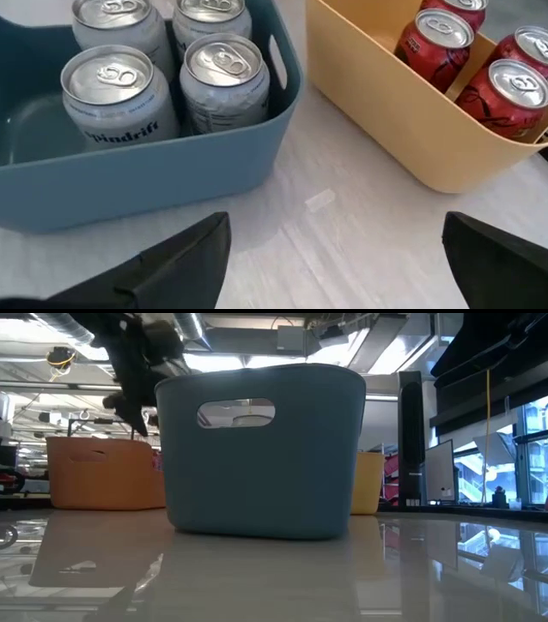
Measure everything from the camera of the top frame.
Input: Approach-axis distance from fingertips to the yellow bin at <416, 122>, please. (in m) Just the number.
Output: 0.205
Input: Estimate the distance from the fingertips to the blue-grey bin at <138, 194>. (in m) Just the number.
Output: 0.191
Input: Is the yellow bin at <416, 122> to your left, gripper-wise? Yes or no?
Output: No
